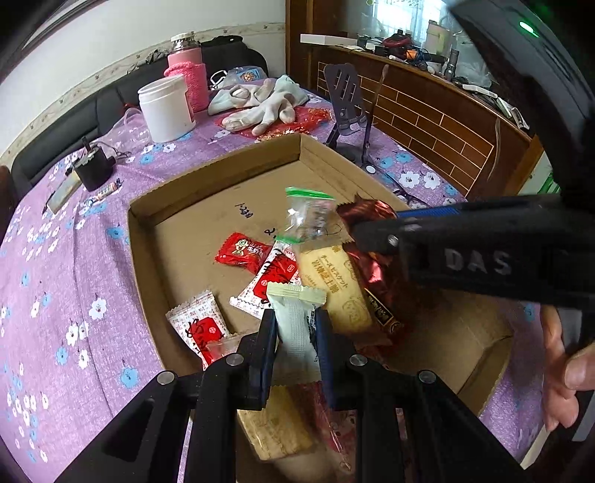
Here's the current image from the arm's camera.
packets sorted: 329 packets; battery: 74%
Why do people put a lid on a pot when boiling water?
A lid keeps the heat in, so the water boils faster.
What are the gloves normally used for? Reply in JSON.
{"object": "gloves", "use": "covering and protecting the hands"}
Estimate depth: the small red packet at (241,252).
0.171 m
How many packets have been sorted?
329 packets have been sorted.
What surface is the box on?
A purple flowered tablecloth.
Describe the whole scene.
A black gripper reaches into an open cardboard box holding small wrapped packets in red, white and tan. The box sits on a purple flowered cloth, with gloves, a white tub and a pink bottle behind it. A cluttered wooden counter with a brick pattern stands in the background.
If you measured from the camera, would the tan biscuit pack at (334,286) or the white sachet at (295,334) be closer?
The white sachet
